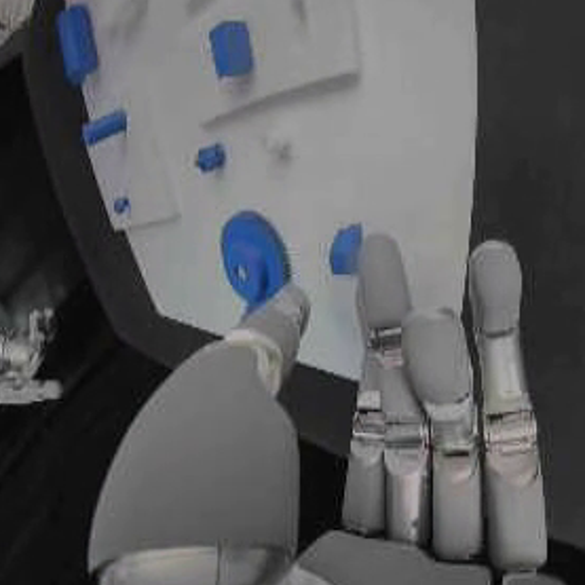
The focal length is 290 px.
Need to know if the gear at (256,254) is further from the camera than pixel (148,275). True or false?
false

